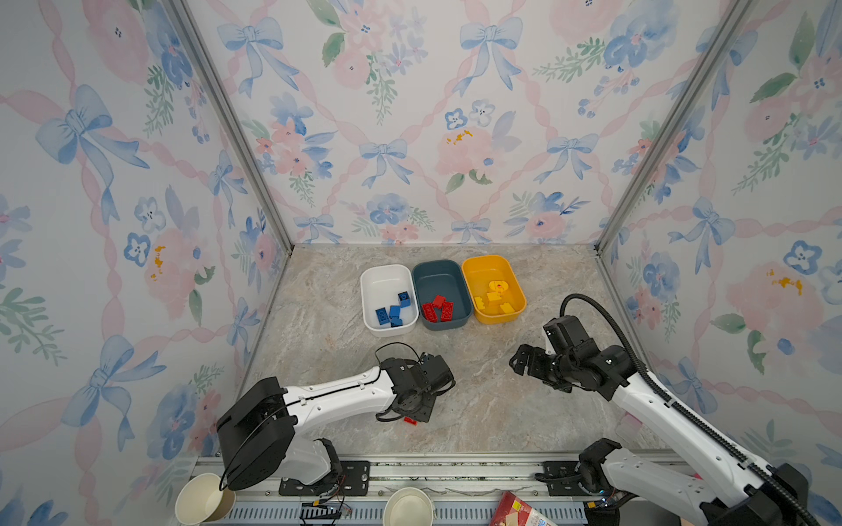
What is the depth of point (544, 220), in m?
1.186
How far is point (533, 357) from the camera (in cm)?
70.4
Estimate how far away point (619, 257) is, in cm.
119.1
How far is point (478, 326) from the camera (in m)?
1.018
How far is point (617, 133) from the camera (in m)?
0.939
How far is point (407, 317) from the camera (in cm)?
102.4
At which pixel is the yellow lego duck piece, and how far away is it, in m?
(497, 288), 1.070 m
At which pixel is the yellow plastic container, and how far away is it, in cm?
(496, 294), 105.2 cm
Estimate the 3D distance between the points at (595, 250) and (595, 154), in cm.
40.1
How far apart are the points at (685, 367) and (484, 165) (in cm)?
79.0
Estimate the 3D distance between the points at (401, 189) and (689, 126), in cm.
81.1
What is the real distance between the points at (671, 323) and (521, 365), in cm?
52.4
